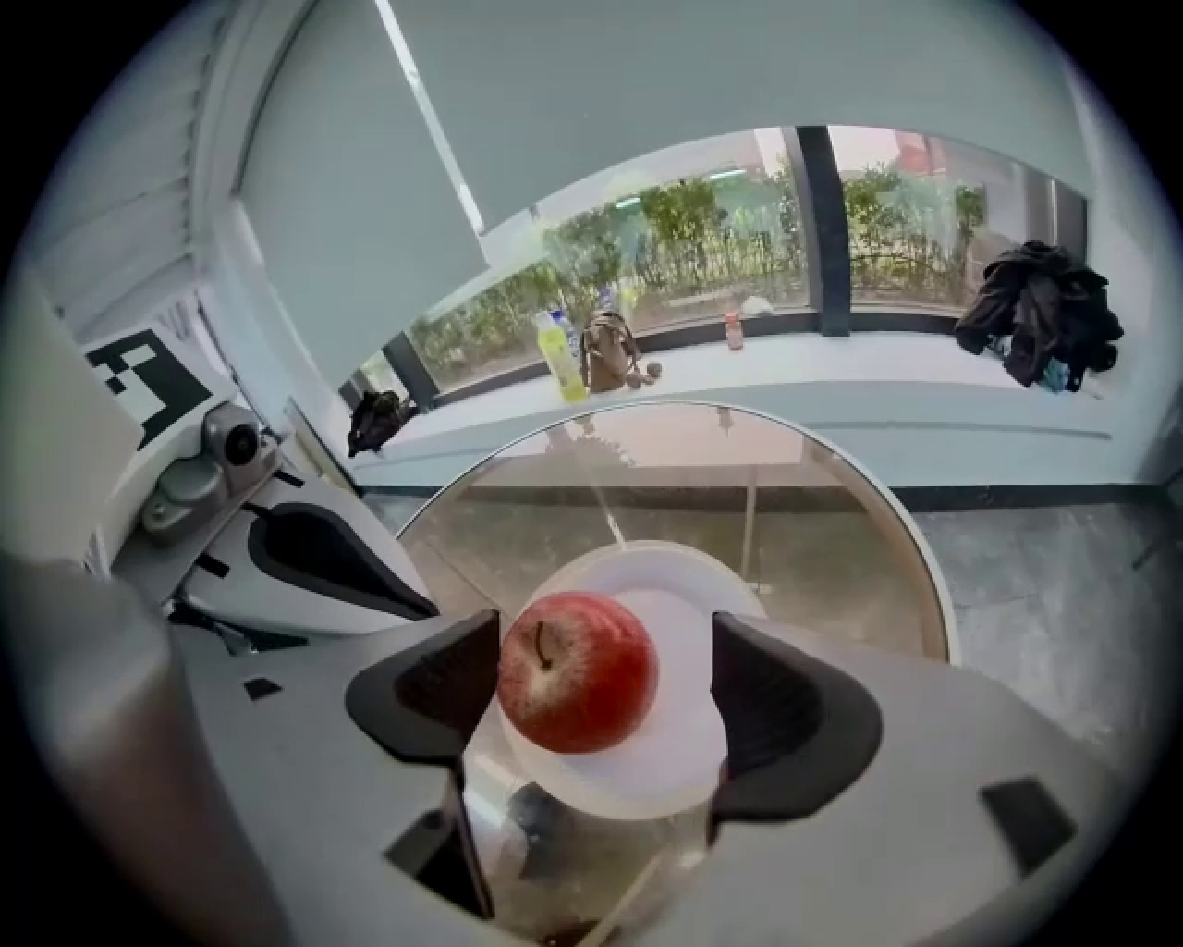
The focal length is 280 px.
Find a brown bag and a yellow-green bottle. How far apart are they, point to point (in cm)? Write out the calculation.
Brown bag: pixel (605, 348), depth ≈ 64.8 cm
Yellow-green bottle: pixel (559, 352), depth ≈ 66.5 cm
Difference in the image plane ≈ 11.5 cm
Depth difference = 66.5 − 64.8 = 1.7 cm
Straight-line distance = √(difference in the image plane² + depth difference²) = √(11.5² + 1.7²) = 11.6 cm
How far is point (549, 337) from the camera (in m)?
0.65
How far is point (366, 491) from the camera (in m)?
2.11
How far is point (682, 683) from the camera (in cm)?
13.5
